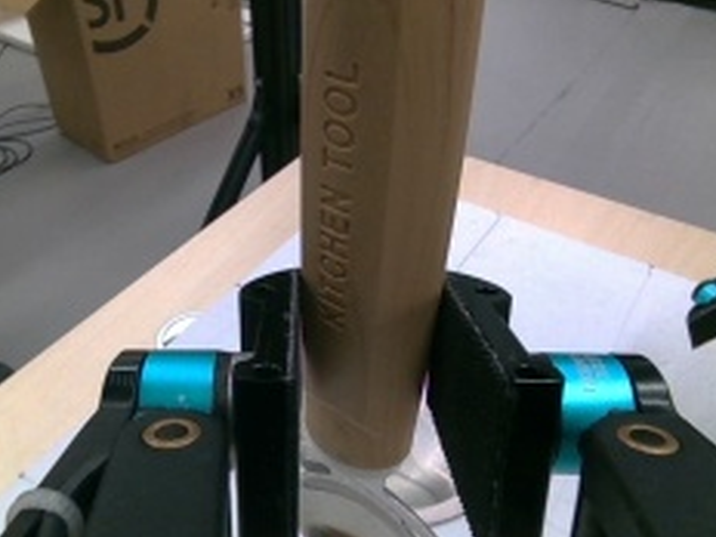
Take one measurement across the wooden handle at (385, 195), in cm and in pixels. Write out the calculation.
True size ≈ 2.0 cm
Opposite edges: (303, 191), (454, 199)
Apparent size = √((454 − 303)² + (199 − 191)²) = 151 px
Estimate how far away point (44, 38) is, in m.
1.72
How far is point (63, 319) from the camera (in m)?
1.39
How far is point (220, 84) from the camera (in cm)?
196.7
